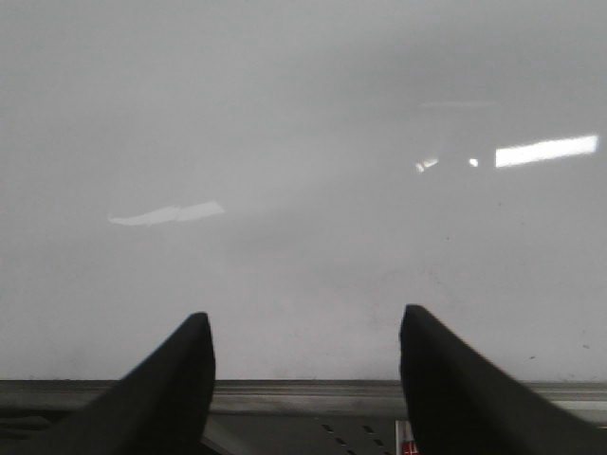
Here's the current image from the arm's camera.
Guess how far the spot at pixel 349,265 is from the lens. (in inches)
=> 9.0 inches
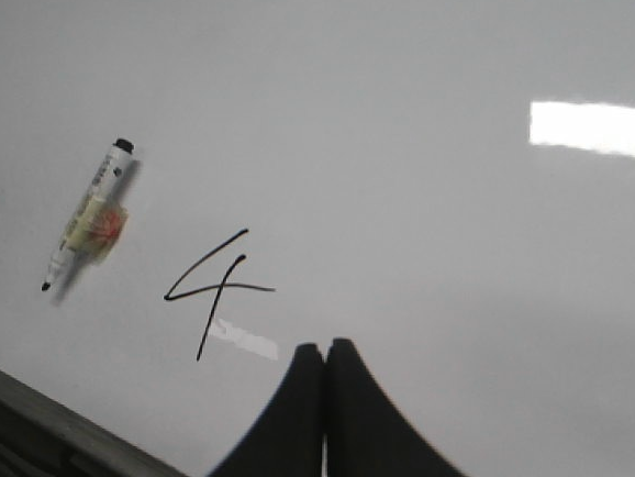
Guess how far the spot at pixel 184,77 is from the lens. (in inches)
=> 17.0 inches
